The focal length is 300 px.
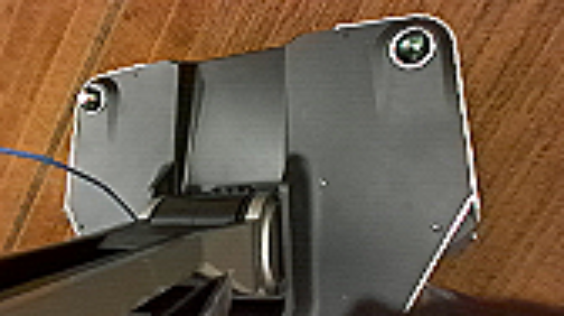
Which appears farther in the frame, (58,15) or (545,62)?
(58,15)

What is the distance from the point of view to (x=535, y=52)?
0.56m

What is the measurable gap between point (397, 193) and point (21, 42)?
1230 millimetres

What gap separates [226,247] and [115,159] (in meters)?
0.35

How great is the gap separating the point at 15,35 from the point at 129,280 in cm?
121.7

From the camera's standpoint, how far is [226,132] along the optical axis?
0.51 metres

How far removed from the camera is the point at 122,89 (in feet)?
1.78

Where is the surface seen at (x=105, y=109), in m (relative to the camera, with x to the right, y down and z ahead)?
(-0.314, -0.087, 0.543)

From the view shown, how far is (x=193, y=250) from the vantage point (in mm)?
233

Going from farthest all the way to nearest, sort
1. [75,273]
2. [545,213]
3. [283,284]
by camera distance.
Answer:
[545,213] → [283,284] → [75,273]

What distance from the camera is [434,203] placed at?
367 mm

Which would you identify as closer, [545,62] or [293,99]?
[293,99]

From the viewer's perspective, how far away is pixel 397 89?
395 millimetres

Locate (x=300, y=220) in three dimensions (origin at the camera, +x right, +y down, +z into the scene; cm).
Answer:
(2.5, 8.3, 40.3)

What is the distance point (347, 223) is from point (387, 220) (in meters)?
0.05

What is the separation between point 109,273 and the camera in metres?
0.17

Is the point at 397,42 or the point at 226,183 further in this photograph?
the point at 226,183

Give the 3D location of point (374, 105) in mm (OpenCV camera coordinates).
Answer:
(123, -69, 401)

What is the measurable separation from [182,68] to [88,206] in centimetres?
29.7

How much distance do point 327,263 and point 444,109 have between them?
0.800ft

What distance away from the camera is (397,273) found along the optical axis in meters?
0.37

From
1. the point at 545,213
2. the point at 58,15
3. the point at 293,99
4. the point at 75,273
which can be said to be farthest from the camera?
the point at 58,15

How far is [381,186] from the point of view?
1.264 ft
